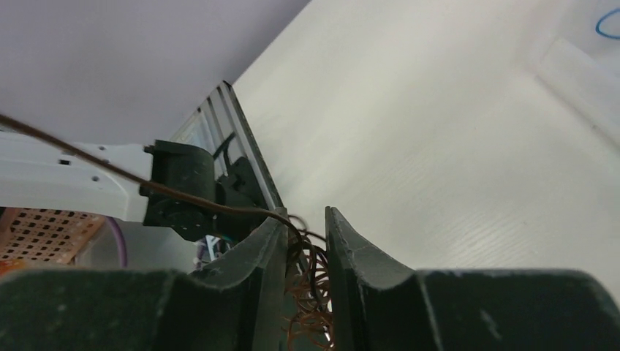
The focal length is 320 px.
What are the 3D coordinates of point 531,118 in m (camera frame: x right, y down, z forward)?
(0.188, -0.049, 0.263)

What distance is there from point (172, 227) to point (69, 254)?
0.55m

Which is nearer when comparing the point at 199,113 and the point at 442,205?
the point at 442,205

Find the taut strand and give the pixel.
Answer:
(110, 172)

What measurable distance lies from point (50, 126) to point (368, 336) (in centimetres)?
68.1

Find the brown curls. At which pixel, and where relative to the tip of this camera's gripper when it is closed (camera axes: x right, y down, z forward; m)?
(310, 293), offset (0.004, 0.105, 0.178)

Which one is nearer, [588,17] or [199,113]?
[588,17]

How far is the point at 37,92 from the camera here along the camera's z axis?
0.50 m

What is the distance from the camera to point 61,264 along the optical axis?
0.69 m

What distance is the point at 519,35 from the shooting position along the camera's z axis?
0.29 meters

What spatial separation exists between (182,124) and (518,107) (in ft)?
1.89

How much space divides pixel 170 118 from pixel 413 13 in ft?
1.56

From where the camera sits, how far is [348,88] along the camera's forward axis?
403mm

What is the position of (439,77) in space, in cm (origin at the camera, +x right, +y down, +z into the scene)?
(13.7, -10.3, 32.9)

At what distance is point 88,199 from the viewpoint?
0.28m

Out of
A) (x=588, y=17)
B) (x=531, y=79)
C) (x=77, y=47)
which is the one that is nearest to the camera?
(x=588, y=17)

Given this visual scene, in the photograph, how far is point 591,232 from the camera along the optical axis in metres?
0.21

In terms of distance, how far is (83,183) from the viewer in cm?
27.2

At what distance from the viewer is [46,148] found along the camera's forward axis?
0.27 meters
